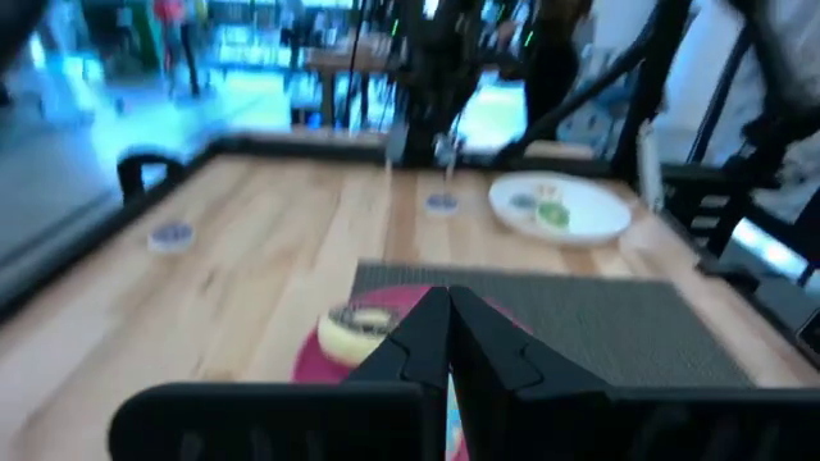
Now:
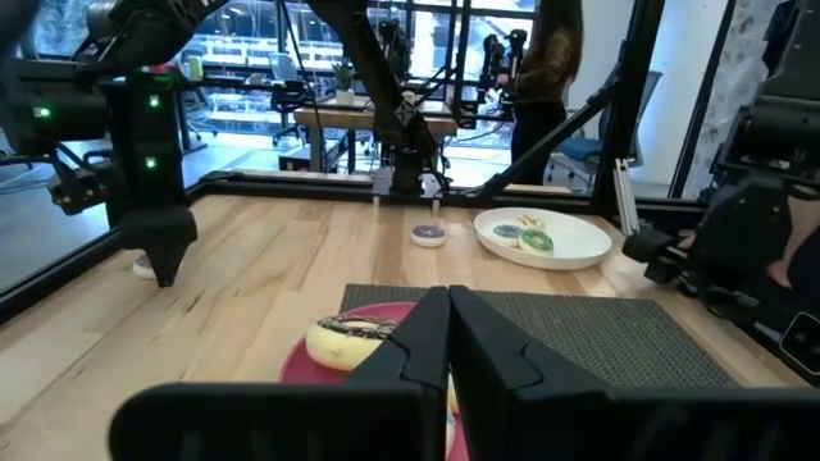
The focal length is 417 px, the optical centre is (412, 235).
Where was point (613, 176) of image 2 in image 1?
[636, 143]
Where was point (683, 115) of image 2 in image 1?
[719, 57]
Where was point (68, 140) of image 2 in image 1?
moved
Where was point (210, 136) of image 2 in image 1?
[220, 78]
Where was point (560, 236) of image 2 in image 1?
[577, 208]
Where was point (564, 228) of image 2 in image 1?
[582, 200]
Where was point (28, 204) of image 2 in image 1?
[46, 151]
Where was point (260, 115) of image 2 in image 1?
[270, 54]
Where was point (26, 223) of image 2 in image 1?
[45, 170]
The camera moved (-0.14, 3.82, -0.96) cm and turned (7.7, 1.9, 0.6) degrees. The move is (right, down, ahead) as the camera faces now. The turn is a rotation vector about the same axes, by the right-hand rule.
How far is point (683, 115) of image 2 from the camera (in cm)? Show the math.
In image 1: (719, 57)
Lens distortion: small
With the camera's turn undone = (719, 57) rotated by (-7.7, -1.9, -0.6) degrees = (683, 120)
Shift in y = 120 − 115 = 5 px, too small to triangulate
Depth by eye ≈ 370.3 cm
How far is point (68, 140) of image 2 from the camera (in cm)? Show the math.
In image 1: it moved, so can't triangulate
Depth by eye ≈ 34.5 cm
